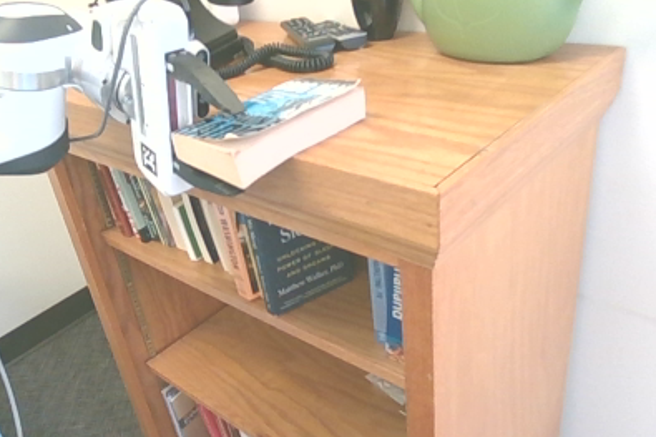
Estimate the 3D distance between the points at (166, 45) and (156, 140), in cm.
10.5
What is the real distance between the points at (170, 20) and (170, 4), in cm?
2.2
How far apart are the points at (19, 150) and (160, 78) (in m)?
0.193
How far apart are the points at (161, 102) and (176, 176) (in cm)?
8.9
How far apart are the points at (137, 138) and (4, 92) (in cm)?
14.0
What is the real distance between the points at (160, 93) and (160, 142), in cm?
5.7
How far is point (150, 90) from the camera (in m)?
0.645
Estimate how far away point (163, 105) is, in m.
0.641
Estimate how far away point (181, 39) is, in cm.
61.5
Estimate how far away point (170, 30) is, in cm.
60.2
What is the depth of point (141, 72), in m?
0.644
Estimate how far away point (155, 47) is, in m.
0.604
